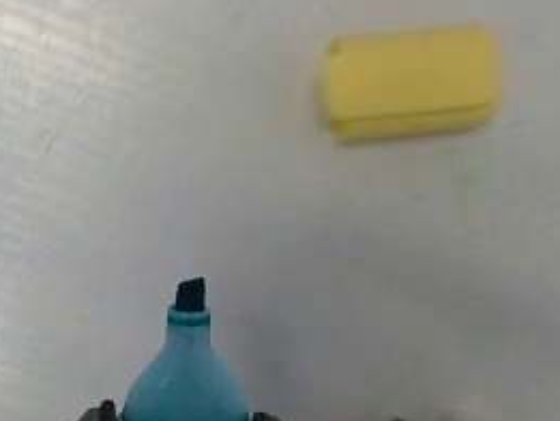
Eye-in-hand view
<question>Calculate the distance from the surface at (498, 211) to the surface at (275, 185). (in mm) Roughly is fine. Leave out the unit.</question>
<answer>60</answer>
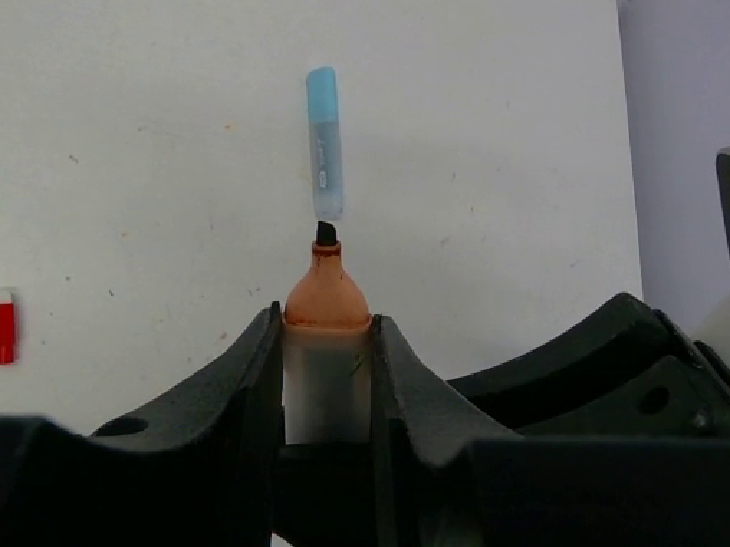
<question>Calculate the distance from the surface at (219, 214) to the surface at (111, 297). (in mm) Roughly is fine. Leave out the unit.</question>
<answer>92</answer>
